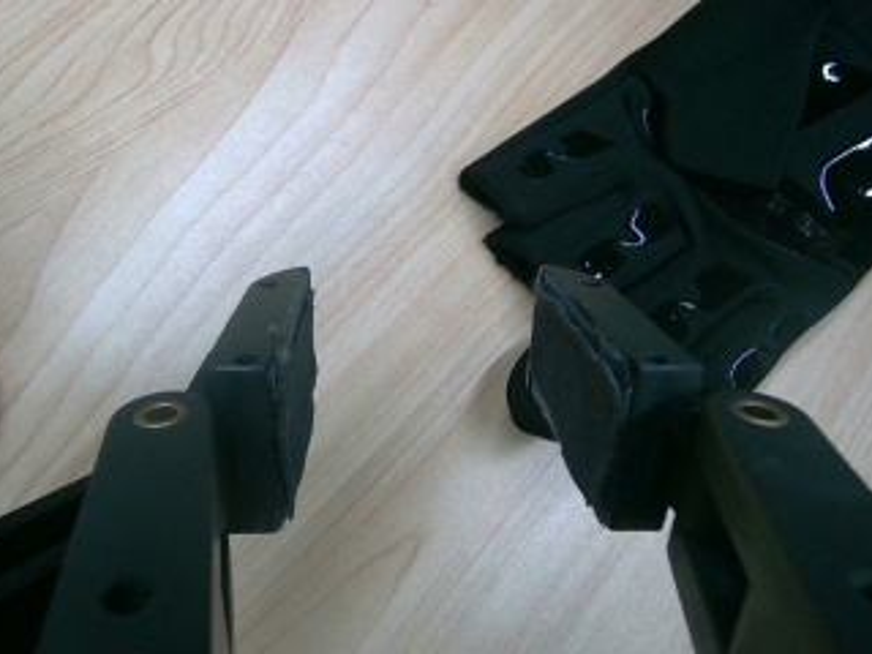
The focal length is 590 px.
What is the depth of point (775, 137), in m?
0.175
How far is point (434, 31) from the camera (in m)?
0.197
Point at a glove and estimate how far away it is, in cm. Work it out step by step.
Position in the image: (726, 178)
Edges: (660, 35), (843, 296)
Size in pixels = √((843 − 660)² + (296 − 35)²) = 319 px
True size ≈ 9.7 cm
Depth = focal length × true size ÷ size in pixels = 590 × 9.7 ÷ 319 = 17.9 cm
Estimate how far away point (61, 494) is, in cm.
7.0
